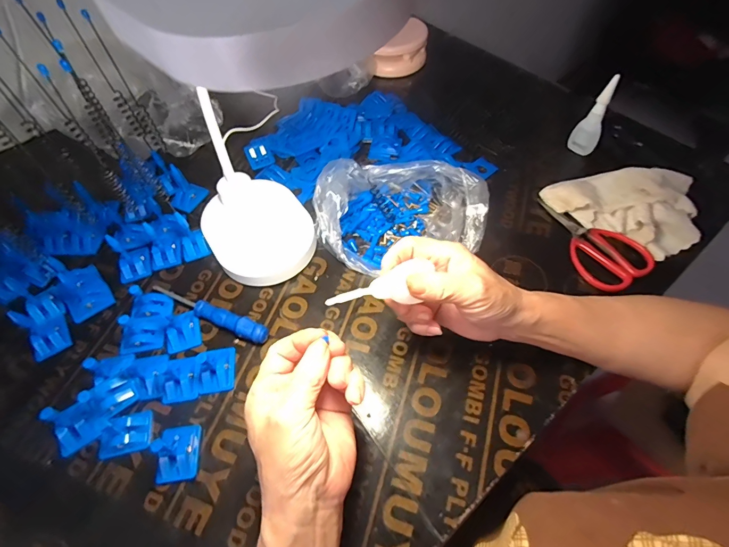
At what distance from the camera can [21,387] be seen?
39.1cm

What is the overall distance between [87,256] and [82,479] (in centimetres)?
26.0

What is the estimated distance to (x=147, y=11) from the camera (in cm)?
16.8

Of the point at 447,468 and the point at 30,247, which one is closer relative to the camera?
the point at 447,468

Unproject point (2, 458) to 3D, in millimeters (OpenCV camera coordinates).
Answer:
(-340, 174, 356)

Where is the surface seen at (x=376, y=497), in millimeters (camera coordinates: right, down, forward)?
(10, 190, 320)

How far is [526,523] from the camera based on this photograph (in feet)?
0.942

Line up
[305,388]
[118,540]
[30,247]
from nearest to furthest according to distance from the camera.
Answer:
[305,388]
[118,540]
[30,247]

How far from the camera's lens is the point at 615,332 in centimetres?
32.8

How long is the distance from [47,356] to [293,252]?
279mm

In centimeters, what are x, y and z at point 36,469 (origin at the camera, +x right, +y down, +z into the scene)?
(-30.1, 18.0, 34.8)

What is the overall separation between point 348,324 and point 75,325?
0.304 m

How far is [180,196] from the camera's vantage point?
511mm

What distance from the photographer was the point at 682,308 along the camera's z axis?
13.39 inches

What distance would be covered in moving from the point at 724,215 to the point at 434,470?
48.1 cm

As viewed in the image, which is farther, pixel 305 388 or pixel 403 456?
pixel 403 456

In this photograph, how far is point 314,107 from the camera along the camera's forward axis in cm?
60.4

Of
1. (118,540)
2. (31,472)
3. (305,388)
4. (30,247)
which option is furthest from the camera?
(30,247)

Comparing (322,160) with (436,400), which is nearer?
(436,400)

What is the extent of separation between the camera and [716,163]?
1.625 feet

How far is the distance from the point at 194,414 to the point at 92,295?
0.194 m

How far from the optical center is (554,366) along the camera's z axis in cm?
38.2

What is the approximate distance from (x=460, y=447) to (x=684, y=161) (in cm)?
49.2
